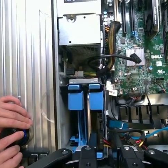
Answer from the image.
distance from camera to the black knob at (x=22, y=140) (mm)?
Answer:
352 millimetres.
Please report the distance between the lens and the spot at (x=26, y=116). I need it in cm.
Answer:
37.4 centimetres.
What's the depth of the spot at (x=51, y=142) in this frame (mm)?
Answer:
383 millimetres.
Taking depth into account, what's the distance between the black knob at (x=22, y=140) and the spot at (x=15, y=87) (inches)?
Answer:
5.8 inches.
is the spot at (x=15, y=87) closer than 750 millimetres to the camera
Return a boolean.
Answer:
True
